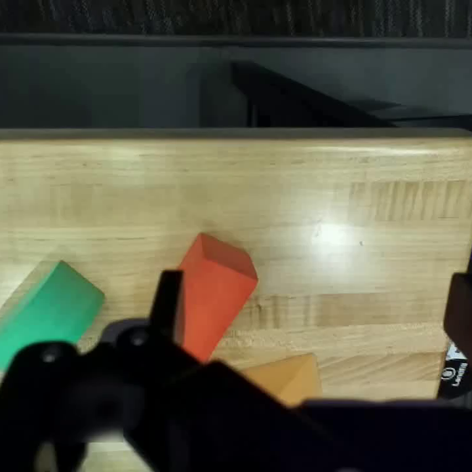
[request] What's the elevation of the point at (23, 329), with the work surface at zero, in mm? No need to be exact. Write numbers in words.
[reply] thirty-nine millimetres
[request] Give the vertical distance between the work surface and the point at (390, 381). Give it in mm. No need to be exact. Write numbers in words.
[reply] zero millimetres
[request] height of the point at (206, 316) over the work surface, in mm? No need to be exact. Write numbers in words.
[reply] forty millimetres
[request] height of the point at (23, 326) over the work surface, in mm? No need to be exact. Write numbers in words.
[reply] thirty-eight millimetres
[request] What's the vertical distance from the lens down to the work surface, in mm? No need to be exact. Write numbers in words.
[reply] two hundred seventy-seven millimetres
